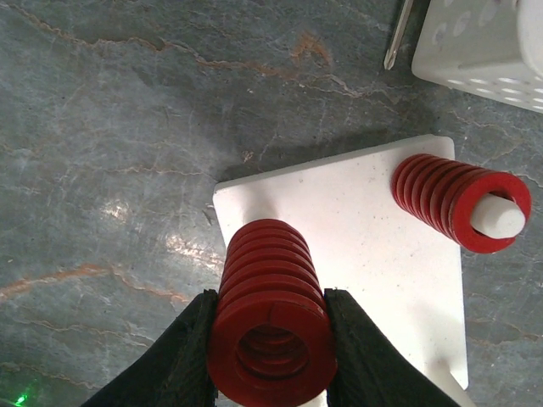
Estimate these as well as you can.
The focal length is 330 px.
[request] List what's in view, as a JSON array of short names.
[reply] ["black gripper fingers", "stack of red rings in the gripper", "stack of red rings on a white peg", "white board", "white perforated basket", "thin metal rod", "grey marbled surface"]
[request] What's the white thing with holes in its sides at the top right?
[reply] It's a white perforated plastic basket, only partly in view.
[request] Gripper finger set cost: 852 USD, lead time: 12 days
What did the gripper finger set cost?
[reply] 852 USD
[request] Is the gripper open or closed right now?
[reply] It's closed around a stack of red rings, with a finger on each side.
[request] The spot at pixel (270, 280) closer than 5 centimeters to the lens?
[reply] no
